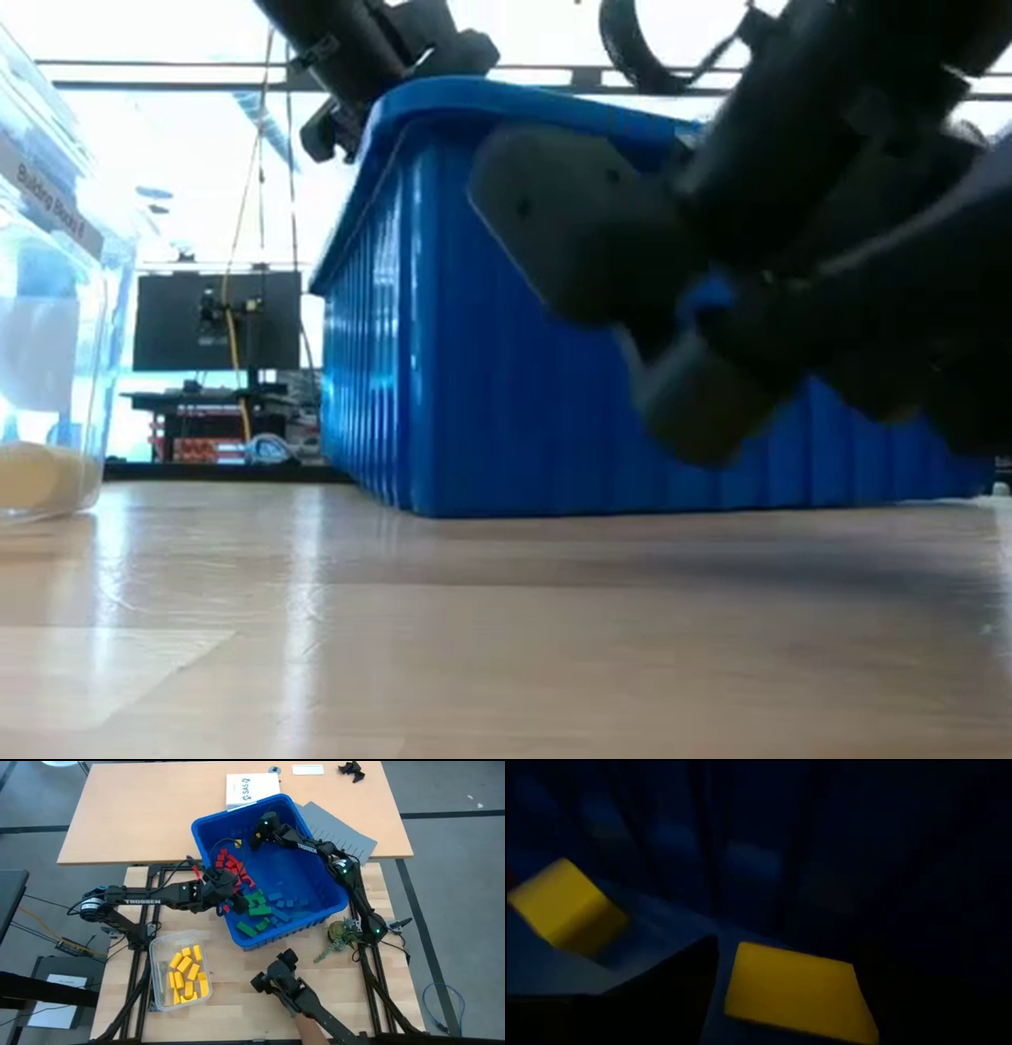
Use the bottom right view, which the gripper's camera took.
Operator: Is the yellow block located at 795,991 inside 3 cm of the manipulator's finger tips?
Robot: yes
